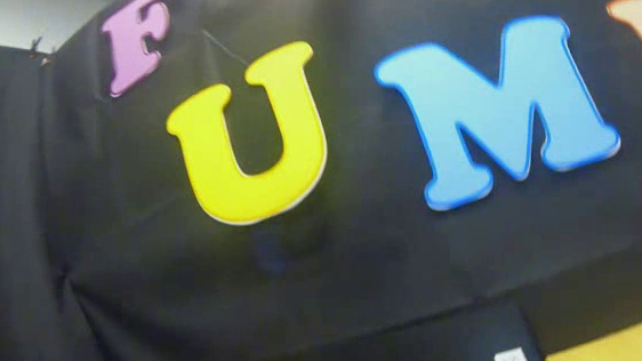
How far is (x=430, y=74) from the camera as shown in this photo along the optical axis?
0.521 m

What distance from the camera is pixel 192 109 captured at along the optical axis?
64.5 cm

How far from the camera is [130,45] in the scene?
70.3 centimetres

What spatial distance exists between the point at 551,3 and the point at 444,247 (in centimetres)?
50.6

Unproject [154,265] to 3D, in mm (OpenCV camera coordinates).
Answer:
(-336, 172, 656)

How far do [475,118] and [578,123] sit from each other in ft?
0.534

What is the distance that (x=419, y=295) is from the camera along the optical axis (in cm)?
53.5

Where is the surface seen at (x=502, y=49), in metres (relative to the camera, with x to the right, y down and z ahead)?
(0.263, -0.245, 0.485)

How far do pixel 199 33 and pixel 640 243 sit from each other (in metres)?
0.903

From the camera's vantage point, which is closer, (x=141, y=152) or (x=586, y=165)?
(x=586, y=165)

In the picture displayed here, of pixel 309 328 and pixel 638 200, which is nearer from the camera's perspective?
pixel 638 200

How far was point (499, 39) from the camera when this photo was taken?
19.16 inches

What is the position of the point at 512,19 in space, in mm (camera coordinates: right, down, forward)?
(283, -312, 479)

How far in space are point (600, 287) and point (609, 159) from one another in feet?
0.789

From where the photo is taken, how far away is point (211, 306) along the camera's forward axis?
2.104ft

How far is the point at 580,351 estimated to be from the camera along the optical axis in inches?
18.01

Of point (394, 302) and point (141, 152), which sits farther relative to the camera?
point (141, 152)

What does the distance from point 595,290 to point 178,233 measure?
2.456 ft

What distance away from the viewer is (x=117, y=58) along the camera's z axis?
0.713 metres

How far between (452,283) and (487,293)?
0.059 m

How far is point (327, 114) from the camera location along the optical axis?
572 mm
